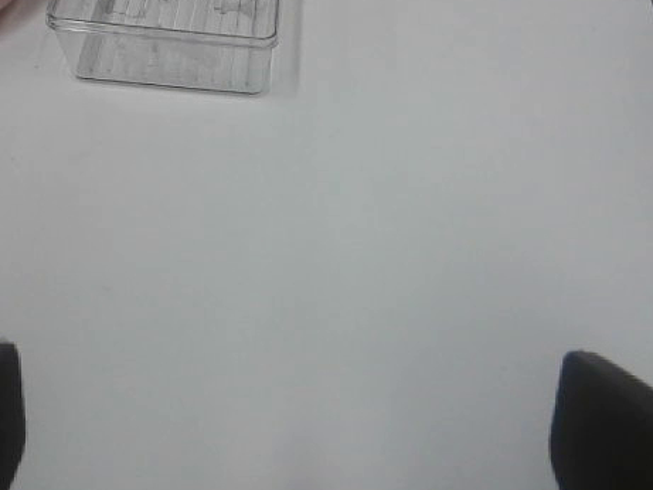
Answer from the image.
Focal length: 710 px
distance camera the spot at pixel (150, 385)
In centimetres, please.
33.3 centimetres
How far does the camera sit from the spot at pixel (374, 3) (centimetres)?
50.0 centimetres
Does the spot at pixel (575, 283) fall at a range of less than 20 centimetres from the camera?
no
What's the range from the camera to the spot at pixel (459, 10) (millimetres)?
508 millimetres
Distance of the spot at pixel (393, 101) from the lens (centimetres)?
45.2 centimetres
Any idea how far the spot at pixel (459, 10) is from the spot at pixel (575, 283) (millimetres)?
225 millimetres
